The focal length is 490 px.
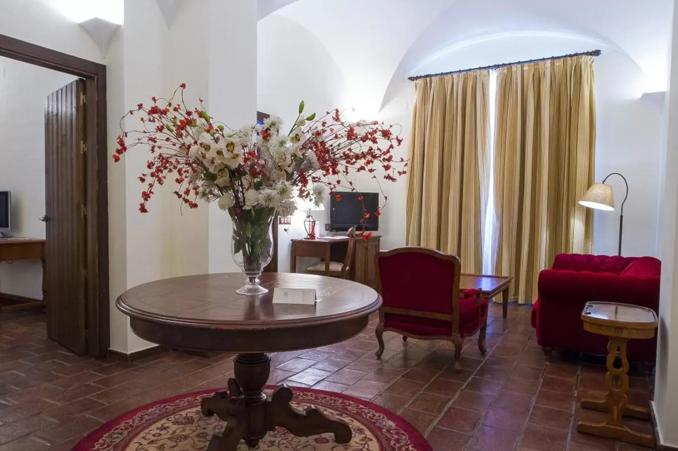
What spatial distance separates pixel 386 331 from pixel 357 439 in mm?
2264

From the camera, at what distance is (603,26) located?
223 inches

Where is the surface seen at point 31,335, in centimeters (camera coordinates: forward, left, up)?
(419, 283, -101)

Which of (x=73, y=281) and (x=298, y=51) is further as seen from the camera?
(x=298, y=51)

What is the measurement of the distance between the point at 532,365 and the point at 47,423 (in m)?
3.33

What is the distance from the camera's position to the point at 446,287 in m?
3.61

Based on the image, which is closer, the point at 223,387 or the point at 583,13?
the point at 223,387

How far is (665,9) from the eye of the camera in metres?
5.23

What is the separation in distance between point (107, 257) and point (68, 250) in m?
0.44

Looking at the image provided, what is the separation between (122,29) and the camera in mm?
3522

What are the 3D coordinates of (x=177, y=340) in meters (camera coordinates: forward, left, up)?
(1.65, 0.57, -0.41)

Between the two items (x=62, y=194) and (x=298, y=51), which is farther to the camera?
(x=298, y=51)

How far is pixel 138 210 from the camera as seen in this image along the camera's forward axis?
344 cm

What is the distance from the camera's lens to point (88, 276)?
362cm

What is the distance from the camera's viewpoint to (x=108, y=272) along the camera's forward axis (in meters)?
3.60

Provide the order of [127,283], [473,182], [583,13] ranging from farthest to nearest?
1. [473,182]
2. [583,13]
3. [127,283]

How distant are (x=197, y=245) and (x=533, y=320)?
2.91 metres

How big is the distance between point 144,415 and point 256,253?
48.7 inches

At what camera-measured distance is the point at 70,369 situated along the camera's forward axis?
3291 millimetres

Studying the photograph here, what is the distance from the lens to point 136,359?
3.53 metres

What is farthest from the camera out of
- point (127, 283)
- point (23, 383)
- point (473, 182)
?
point (473, 182)

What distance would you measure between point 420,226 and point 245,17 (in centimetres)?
399

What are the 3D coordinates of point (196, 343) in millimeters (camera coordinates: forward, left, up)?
(1645, 503, -414)
